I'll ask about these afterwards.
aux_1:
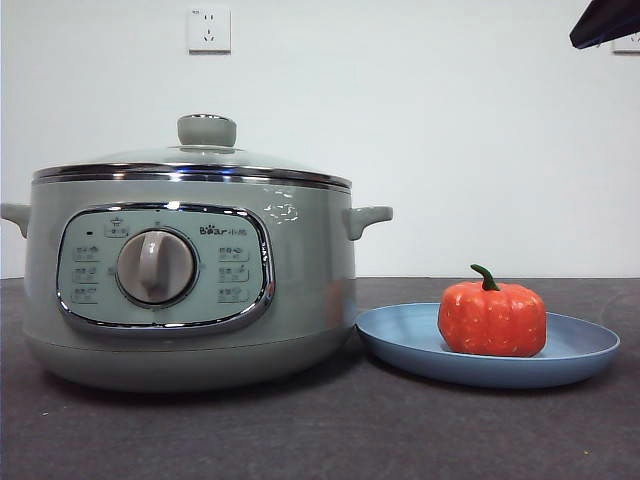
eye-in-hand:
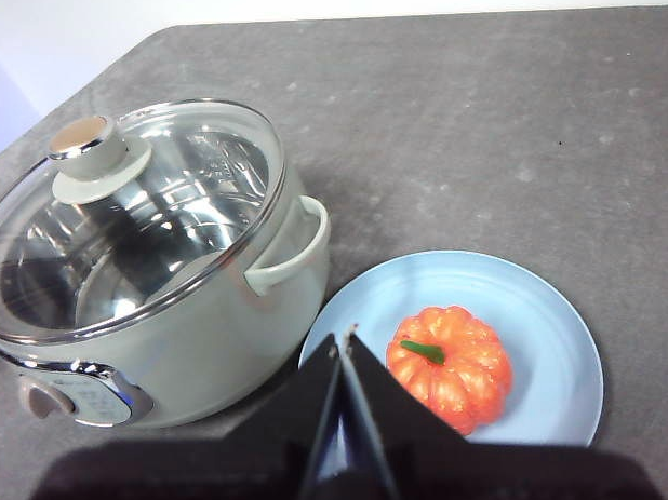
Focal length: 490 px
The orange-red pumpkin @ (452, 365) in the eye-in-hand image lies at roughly 292 mm from the camera.
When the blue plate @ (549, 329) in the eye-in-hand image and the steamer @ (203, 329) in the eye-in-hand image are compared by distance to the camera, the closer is the steamer.
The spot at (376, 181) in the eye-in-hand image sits 511 mm from the camera.
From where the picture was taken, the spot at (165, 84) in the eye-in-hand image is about 811 mm away.
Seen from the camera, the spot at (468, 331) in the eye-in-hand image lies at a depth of 303 mm.
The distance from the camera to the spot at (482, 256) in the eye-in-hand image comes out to 379 mm.
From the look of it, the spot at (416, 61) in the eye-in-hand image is 654 mm from the camera.
